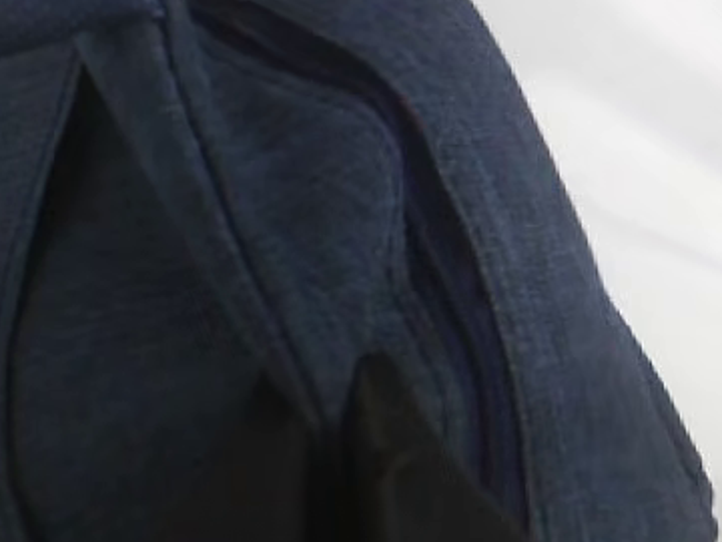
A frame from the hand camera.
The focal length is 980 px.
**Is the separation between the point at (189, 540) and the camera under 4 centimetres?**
No.

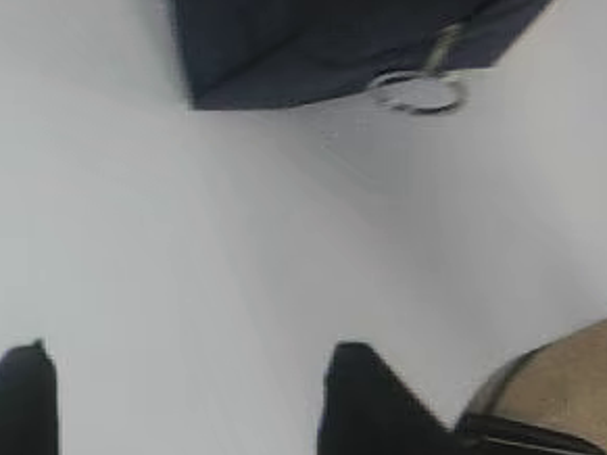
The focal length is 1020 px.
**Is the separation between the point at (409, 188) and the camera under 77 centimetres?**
Yes.

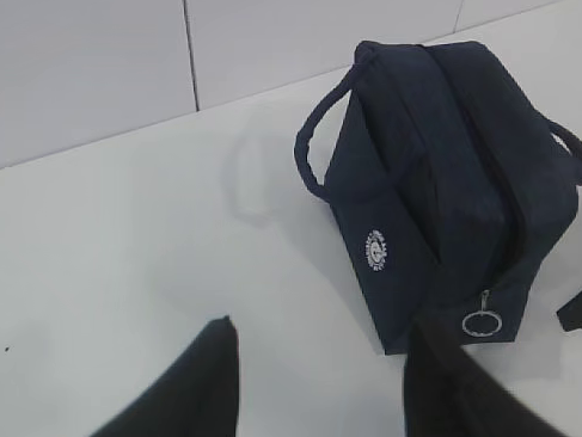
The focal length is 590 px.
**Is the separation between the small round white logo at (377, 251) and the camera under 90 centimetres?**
Yes.

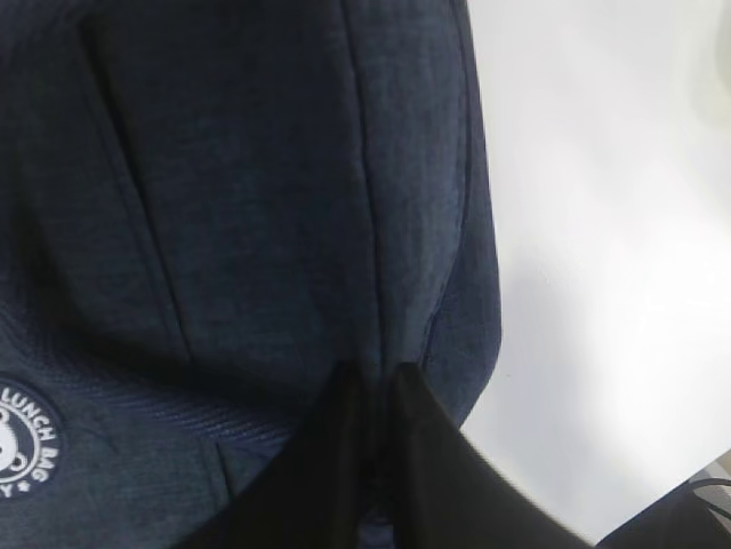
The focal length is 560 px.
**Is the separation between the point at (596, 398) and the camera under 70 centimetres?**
Yes.

